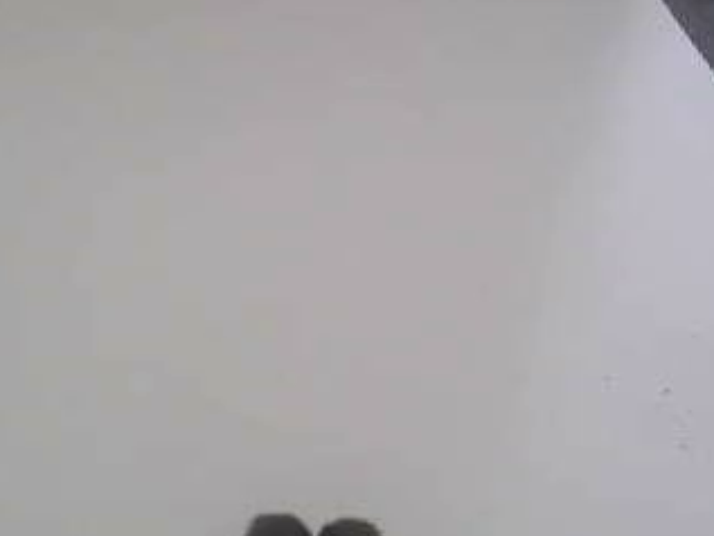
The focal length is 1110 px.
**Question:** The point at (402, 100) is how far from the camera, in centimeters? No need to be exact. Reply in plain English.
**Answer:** The estimated depth of the point at (402, 100) from the camera is 56 centimetres.

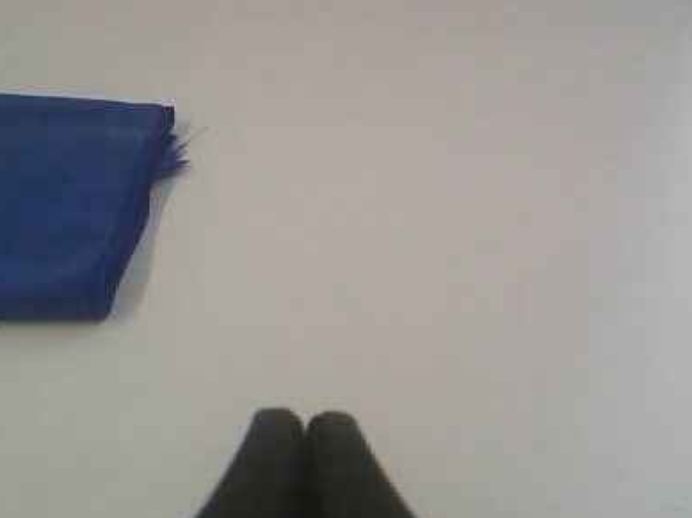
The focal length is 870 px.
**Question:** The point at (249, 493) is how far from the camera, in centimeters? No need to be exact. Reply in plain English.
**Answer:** The estimated depth of the point at (249, 493) from the camera is 9 centimetres.

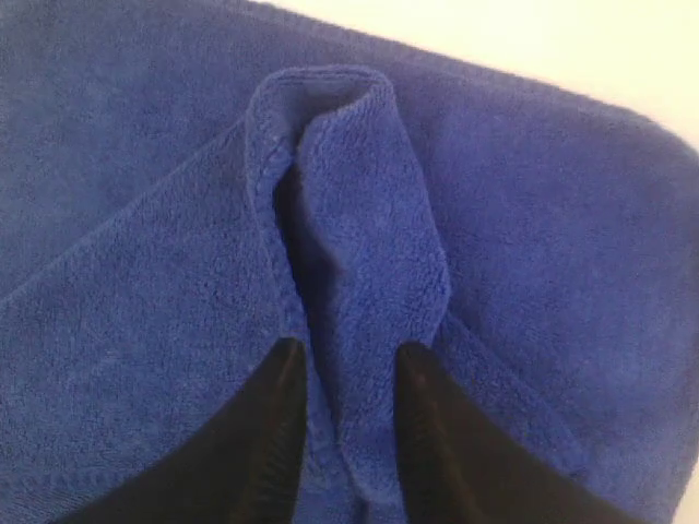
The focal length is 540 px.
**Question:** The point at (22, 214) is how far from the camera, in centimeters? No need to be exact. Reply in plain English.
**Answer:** The estimated depth of the point at (22, 214) from the camera is 20 centimetres.

